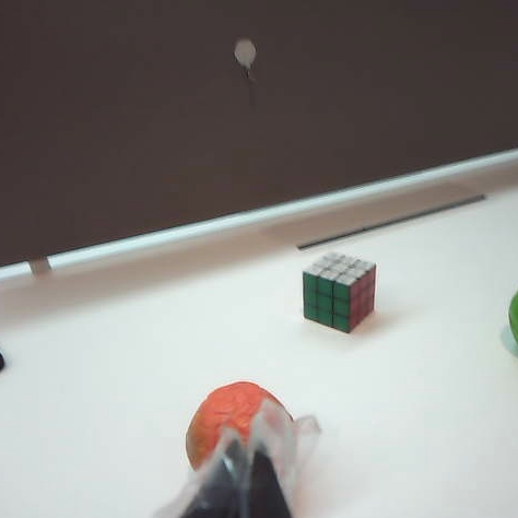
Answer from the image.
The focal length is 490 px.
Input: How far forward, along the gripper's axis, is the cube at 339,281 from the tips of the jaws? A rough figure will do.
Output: 36 centimeters
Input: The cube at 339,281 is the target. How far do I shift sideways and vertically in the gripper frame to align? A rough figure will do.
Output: Right 5 centimeters / down 17 centimeters
